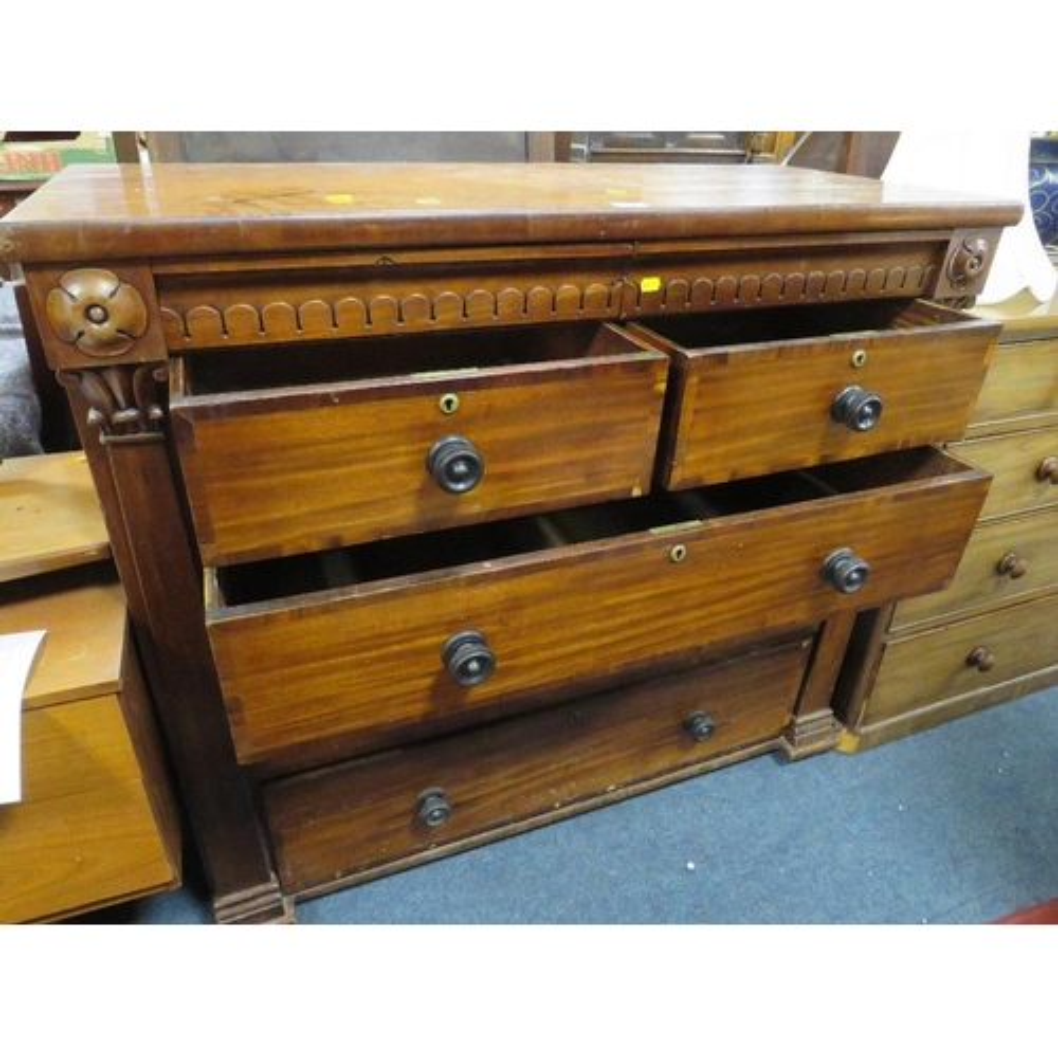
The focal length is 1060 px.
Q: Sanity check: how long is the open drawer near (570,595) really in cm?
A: approximately 90.9 centimetres
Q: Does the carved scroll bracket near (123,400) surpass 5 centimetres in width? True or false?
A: true
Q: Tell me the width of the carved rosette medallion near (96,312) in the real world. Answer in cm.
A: approximately 9.5 centimetres
